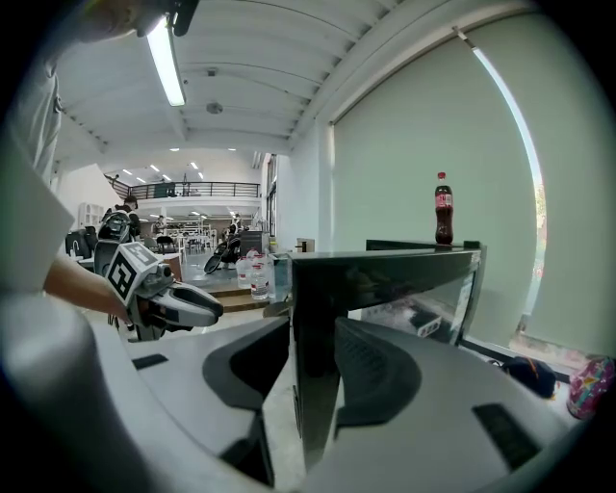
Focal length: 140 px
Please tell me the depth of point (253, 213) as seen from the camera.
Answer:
7.19 m
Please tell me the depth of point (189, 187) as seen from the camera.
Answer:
5.59 m
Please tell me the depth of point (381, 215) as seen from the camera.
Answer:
1.13 m
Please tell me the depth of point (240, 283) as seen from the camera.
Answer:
2.20 m
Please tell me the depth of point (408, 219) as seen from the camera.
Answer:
0.92 m
